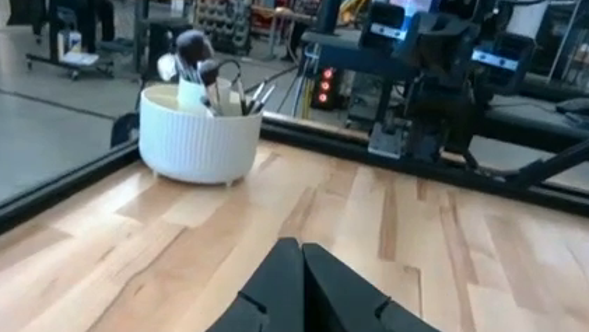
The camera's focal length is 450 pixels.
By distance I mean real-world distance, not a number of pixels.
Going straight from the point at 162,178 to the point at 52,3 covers 409.8 centimeters.
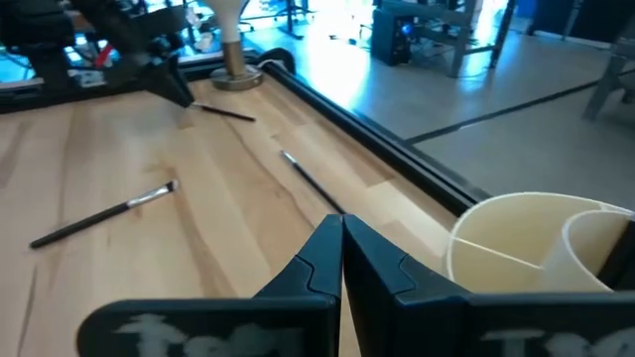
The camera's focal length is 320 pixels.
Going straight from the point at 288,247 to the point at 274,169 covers 12.6 centimeters.
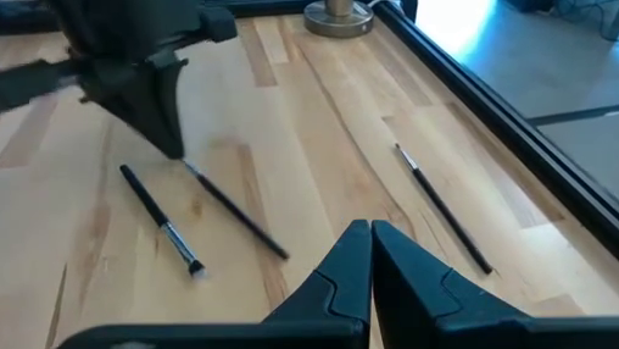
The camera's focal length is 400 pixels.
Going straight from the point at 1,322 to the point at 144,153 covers 15.7 centimeters.
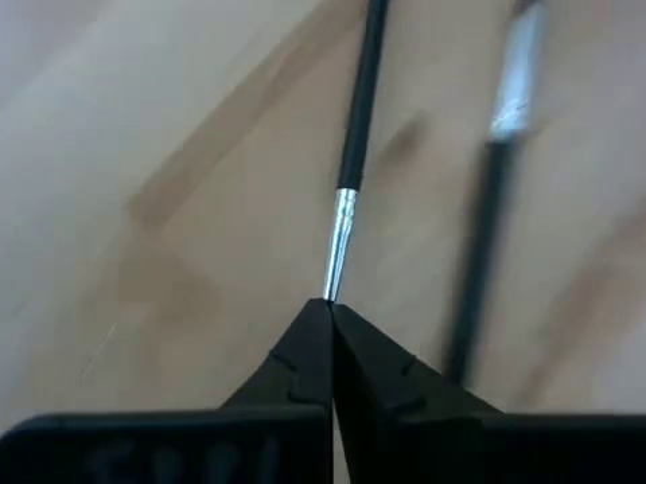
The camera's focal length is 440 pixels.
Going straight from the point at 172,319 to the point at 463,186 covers 9.1 centimeters.
